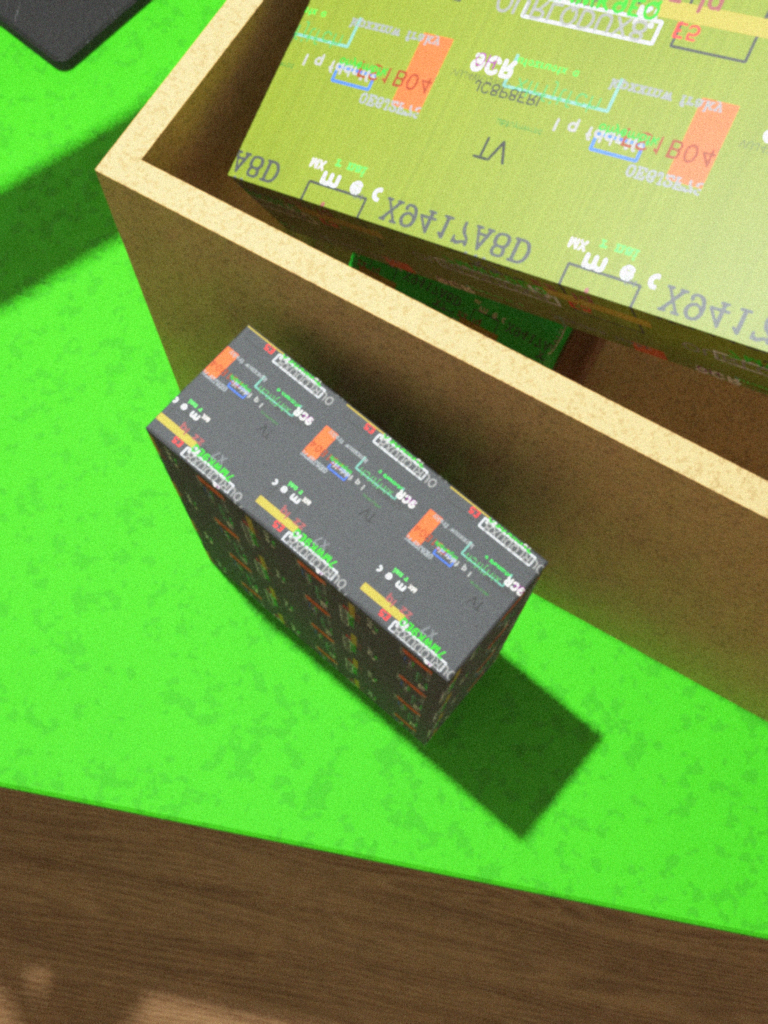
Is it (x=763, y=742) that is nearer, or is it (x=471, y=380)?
(x=471, y=380)

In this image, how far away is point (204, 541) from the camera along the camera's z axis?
22.54 inches

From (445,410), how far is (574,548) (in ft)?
0.344

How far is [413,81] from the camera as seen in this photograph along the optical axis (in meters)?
0.443

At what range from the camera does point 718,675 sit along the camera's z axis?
0.570 metres

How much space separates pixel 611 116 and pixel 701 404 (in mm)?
274

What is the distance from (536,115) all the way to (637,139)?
41 millimetres

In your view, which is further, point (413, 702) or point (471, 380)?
point (413, 702)

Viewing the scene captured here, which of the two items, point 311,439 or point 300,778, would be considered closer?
point 311,439

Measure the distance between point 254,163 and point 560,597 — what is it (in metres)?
0.274

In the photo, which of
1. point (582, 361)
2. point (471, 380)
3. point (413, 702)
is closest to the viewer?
point (471, 380)

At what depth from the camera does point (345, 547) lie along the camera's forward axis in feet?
1.391

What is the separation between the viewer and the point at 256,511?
42.8 cm

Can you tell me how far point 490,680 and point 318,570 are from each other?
20.7cm

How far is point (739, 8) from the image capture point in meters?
0.396

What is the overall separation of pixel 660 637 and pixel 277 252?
27.9cm

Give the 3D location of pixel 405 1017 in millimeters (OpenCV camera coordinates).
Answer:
(23, 535, 1186)

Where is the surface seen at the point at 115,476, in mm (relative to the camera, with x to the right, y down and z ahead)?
(-152, -20, 633)

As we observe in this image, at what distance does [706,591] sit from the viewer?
48.3cm

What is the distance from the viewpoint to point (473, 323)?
590mm

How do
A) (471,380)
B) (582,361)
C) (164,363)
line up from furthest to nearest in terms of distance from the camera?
(164,363)
(582,361)
(471,380)

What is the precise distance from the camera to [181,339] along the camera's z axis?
1.831 ft

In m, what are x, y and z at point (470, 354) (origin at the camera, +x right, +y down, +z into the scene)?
(0.032, -0.058, 0.416)
